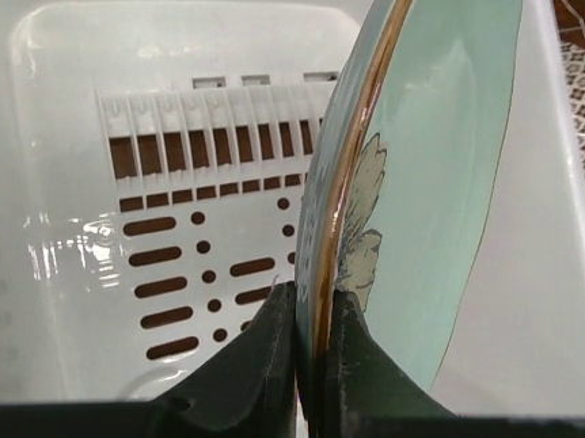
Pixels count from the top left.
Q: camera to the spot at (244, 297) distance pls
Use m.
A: 0.342 m.
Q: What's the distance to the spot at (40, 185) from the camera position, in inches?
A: 11.9 in.
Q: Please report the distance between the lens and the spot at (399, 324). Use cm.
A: 21.5 cm.
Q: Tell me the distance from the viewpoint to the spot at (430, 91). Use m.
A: 0.183 m.
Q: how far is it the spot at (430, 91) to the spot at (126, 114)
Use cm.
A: 20.3 cm.
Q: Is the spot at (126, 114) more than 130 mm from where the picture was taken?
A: Yes.
